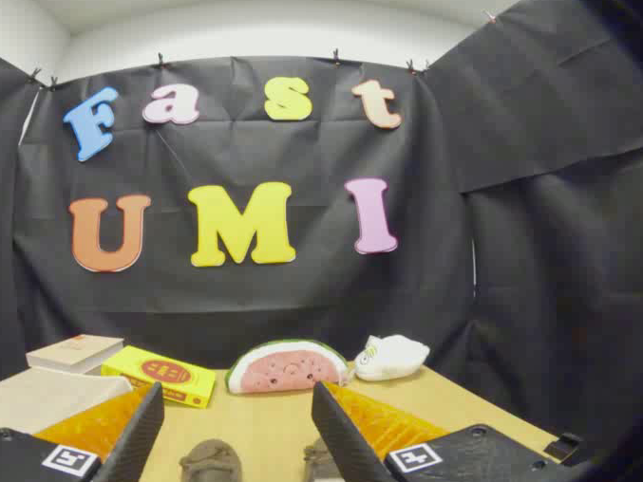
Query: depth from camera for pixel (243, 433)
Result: The distance between the lens and pixel (243, 433) is 45.0 cm.
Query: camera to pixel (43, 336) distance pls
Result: Pixel (43, 336) appears at a camera distance of 73.5 cm.
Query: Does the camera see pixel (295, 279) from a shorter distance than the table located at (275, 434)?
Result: no
